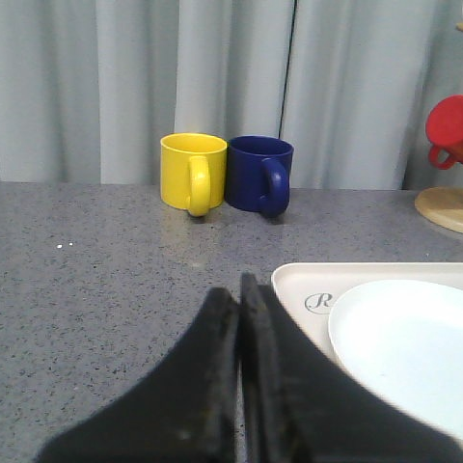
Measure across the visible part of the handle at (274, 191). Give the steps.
Actual size ≈ 7.1 cm
Endpoints: (274, 159), (274, 216)
Size in pixels = 216 - 159 = 57 px
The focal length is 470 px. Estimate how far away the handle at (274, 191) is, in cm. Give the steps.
Distance = focal length · actual size / size in pixels = 470 · 7.1 / 57 = 58.5 cm
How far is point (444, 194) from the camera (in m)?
0.704
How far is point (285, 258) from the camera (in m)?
0.525
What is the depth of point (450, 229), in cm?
61.8
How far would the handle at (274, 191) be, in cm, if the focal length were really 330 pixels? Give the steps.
Distance = focal length · actual size / size in pixels = 330 · 7.1 / 57 = 41.1 cm
